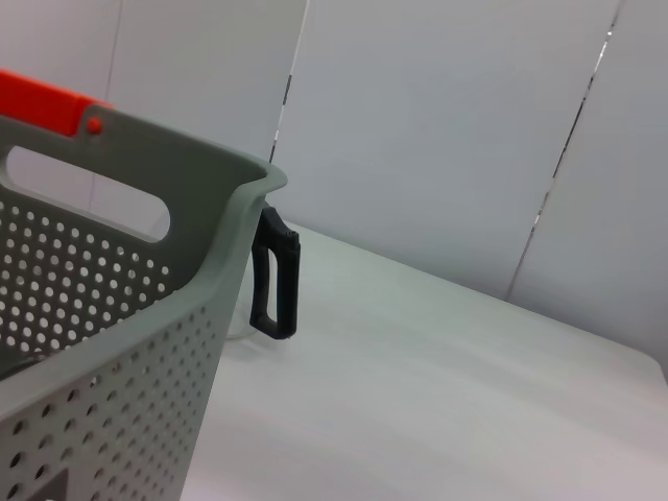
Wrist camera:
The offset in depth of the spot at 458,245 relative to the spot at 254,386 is 40.5 centimetres.
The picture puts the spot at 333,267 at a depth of 80.6 centimetres.
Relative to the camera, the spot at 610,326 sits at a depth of 86.3 centimetres.
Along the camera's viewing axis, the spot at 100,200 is 61.8 centimetres out.
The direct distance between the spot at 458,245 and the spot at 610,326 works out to 22.6 centimetres.
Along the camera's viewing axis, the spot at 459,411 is 54.3 centimetres out.
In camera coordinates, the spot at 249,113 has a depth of 83.4 centimetres.
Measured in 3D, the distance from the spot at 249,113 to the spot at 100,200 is 27.9 centimetres.
